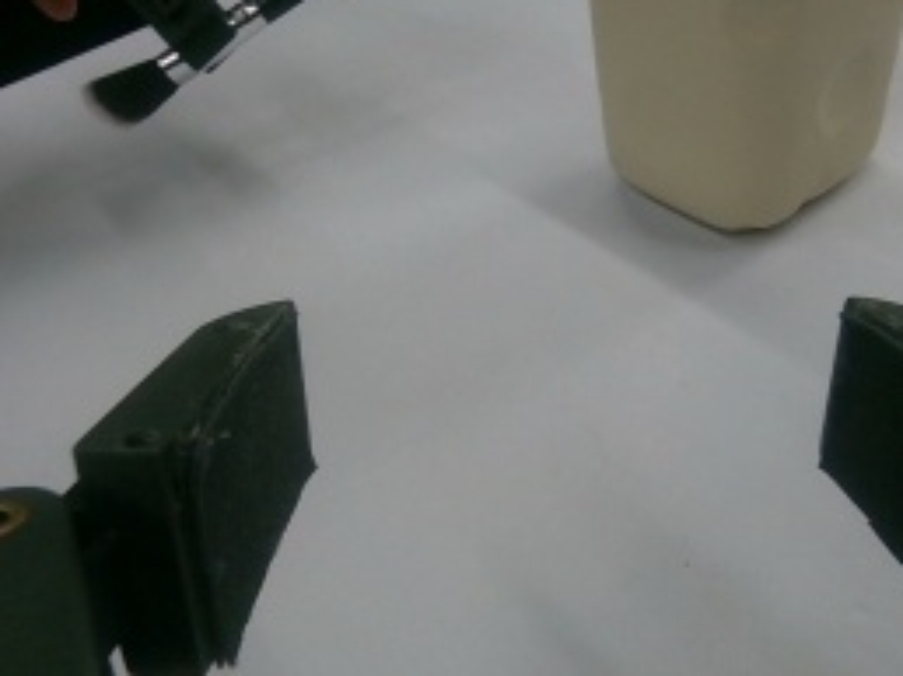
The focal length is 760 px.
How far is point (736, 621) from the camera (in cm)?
17.7
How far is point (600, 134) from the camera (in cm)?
33.2
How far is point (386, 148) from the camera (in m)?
0.36
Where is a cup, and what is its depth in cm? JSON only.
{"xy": [743, 71], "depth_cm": 22.3}
